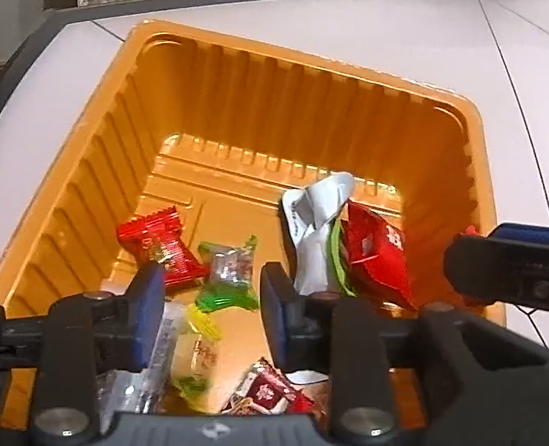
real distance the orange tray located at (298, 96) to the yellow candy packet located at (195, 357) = 16.2 centimetres
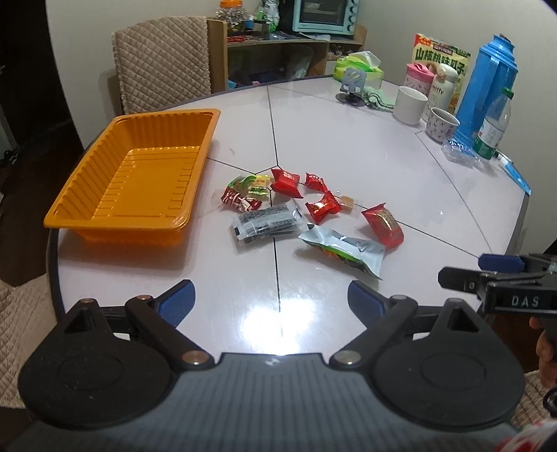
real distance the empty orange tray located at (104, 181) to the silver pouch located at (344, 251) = 38.7 centimetres
